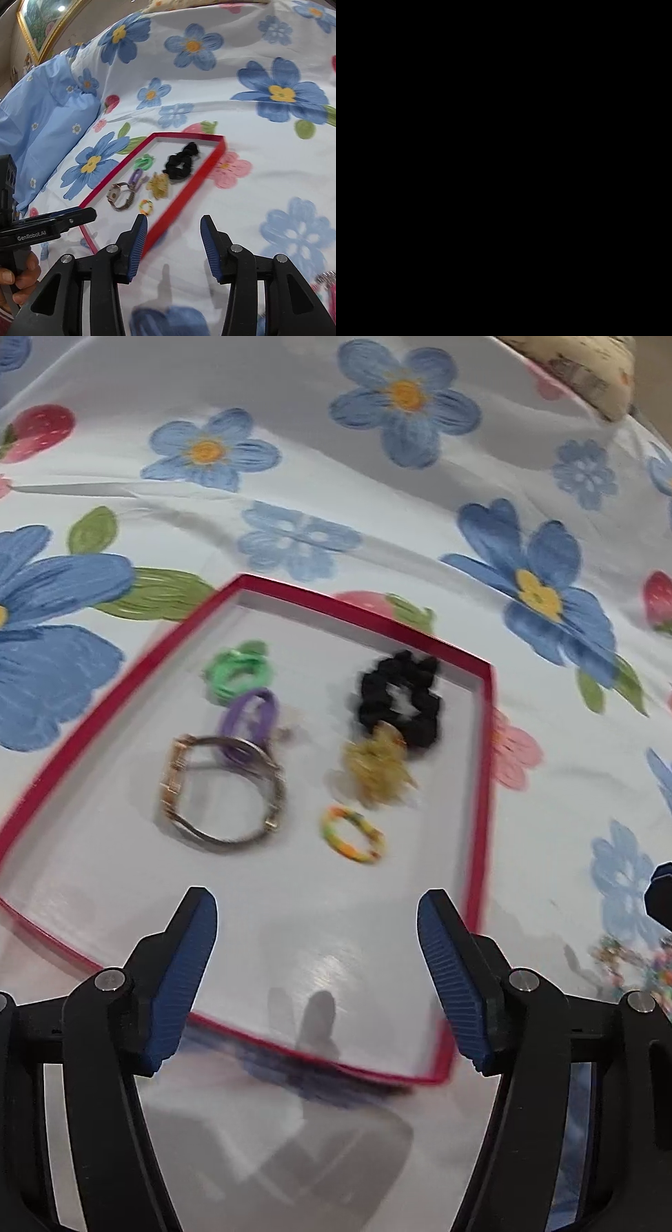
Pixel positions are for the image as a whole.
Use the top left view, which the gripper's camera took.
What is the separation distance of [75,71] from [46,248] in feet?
2.79

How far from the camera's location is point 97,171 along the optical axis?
0.42 m

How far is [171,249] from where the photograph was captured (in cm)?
18.7

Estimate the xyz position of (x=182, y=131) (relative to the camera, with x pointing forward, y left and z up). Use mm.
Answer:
(392, -37, 91)

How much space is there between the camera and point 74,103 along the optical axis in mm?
657

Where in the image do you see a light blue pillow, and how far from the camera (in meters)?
[39, 129], 0.618 meters

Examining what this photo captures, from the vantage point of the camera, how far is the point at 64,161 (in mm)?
576

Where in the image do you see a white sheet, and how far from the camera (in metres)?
(259, 181), 0.206 metres

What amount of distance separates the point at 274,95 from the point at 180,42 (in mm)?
325

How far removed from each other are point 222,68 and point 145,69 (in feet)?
0.90

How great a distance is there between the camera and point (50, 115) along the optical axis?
656 mm

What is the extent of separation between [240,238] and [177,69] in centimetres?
50.5

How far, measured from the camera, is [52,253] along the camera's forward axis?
20.9cm

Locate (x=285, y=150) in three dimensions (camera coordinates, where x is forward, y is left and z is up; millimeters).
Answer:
(216, -200, 34)

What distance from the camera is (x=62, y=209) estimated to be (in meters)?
0.35

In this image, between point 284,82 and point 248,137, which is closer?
point 248,137

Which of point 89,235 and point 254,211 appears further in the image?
point 89,235

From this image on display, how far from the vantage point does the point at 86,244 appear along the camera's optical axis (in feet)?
0.80

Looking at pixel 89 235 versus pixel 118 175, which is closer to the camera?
pixel 89 235
